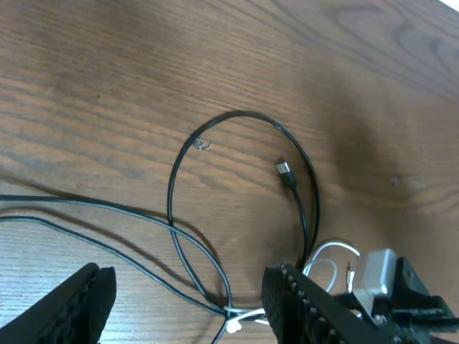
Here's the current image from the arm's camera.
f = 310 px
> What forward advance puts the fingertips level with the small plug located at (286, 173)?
0.255 m
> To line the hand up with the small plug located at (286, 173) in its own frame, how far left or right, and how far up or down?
0.113 m right, 0.089 m down
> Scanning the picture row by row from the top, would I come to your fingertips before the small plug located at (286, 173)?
no
